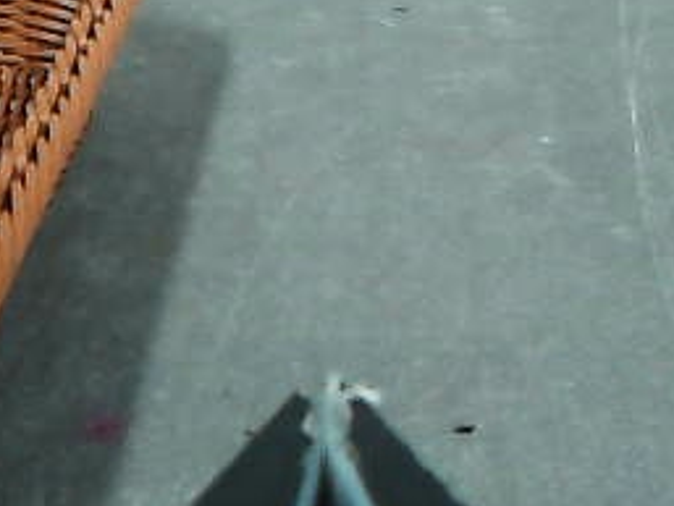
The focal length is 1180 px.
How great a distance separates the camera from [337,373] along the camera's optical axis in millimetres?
309

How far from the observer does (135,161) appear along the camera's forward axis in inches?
15.28

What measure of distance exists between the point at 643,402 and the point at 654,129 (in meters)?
0.139

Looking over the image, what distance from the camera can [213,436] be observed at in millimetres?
291

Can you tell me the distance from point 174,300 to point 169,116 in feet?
0.338

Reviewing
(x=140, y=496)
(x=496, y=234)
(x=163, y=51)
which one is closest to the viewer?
(x=140, y=496)

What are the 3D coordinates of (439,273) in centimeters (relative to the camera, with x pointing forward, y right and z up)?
(34.5, 3.0, -0.6)

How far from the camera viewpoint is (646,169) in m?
0.392

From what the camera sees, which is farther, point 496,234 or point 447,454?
point 496,234

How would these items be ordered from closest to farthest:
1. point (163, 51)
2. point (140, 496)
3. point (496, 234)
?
1. point (140, 496)
2. point (496, 234)
3. point (163, 51)

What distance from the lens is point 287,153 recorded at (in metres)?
0.396

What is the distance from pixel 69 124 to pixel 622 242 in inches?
6.68

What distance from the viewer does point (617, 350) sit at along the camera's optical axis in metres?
0.320

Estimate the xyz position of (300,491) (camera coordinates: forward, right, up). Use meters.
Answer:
(0.103, -0.003, -0.021)

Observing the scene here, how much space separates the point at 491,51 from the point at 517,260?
0.444 ft

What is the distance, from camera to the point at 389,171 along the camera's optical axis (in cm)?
38.9

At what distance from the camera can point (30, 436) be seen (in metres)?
0.288

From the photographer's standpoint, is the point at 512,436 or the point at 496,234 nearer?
the point at 512,436

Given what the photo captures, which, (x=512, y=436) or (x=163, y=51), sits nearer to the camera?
(x=512, y=436)

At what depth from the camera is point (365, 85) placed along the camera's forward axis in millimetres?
435

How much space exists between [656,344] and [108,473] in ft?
0.488

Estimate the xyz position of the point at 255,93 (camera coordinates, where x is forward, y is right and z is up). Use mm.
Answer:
(427, -30, 58)
